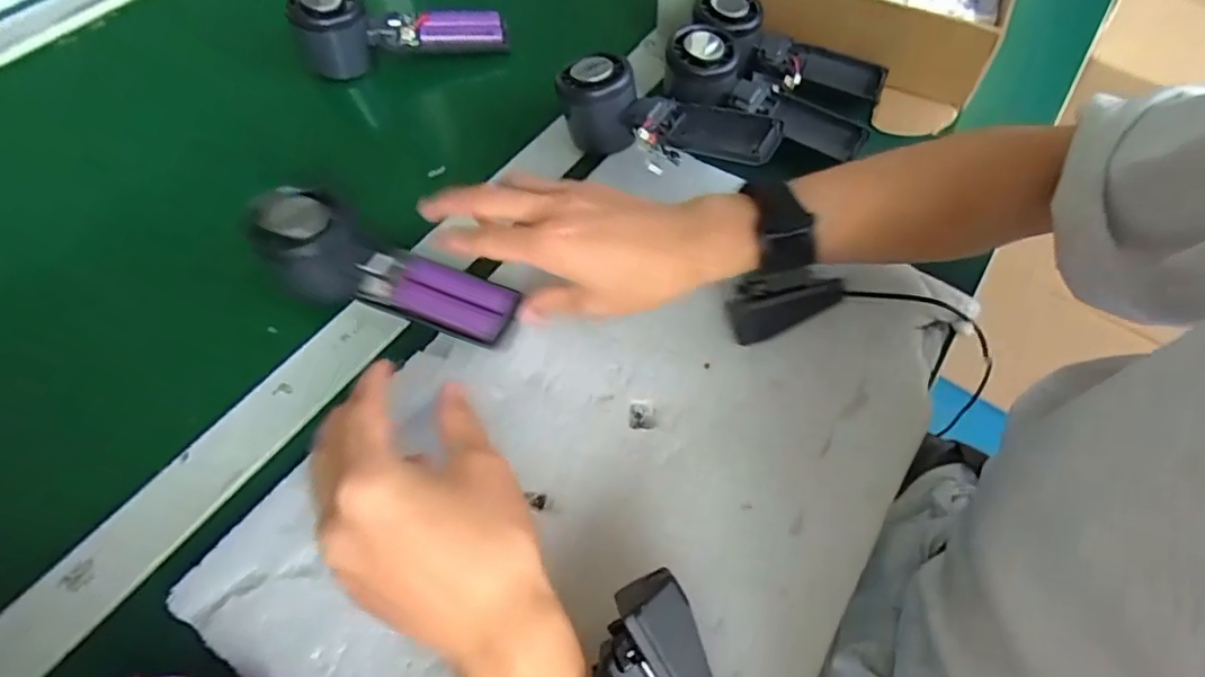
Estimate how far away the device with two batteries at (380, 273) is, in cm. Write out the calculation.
Edge pixels: (247, 211), (502, 342)
Real size: about 17.2 cm
Size in pixels = sqrt((502 - 247)^2 + (342 - 211)^2) = 287 px
Focal length: about 630 px
Depth = focal length * real size / size in pixels = 630 * 17.2 / 287 = 37.8 cm
